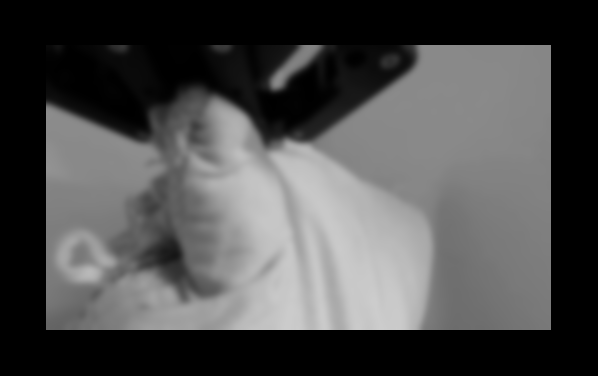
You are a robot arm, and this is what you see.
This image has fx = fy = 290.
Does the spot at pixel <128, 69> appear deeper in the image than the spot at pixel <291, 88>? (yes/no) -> No.
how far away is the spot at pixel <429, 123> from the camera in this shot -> 45.6 centimeters.
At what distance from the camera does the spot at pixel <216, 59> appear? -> 7.3 centimeters.
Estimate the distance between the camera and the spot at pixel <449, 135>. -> 44.4 centimeters.
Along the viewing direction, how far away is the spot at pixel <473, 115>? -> 43.9 centimeters.
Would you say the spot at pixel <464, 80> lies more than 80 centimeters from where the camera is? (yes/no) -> No.
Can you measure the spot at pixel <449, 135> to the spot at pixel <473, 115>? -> 4.5 centimeters.
